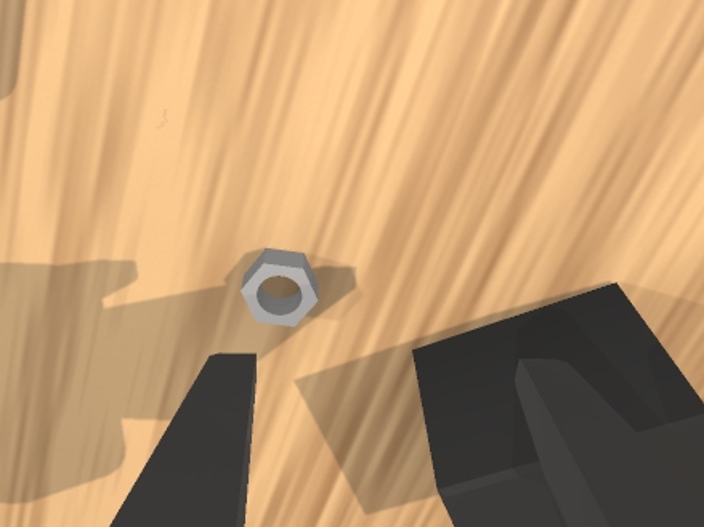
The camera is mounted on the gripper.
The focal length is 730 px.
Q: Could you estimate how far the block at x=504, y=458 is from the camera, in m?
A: 0.116
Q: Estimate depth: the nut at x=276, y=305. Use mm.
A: 142
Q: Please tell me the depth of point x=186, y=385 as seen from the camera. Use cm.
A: 15.4
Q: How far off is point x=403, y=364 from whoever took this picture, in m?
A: 0.153
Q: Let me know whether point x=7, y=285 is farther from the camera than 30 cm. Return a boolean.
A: False
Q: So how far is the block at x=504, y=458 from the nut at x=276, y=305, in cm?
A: 5.2
